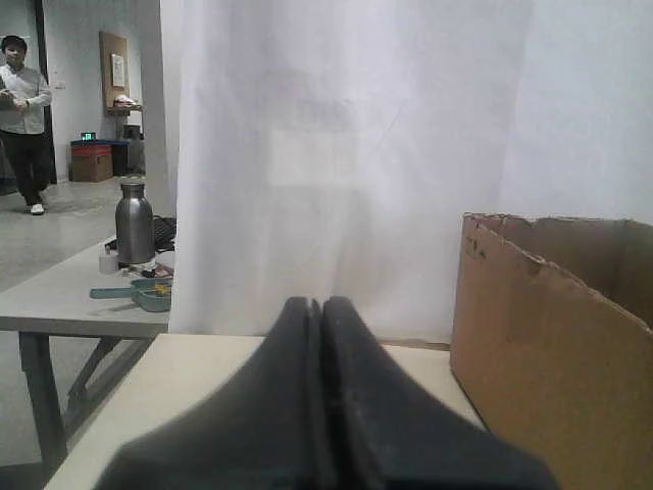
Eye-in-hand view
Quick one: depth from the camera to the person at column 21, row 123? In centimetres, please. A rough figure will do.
419 cm
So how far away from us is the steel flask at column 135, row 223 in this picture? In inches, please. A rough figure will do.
43 in
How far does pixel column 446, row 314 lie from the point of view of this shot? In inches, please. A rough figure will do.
27 in
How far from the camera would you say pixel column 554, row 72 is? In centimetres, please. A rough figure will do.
60 cm
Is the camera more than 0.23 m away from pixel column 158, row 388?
yes
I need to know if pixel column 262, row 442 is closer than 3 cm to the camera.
no
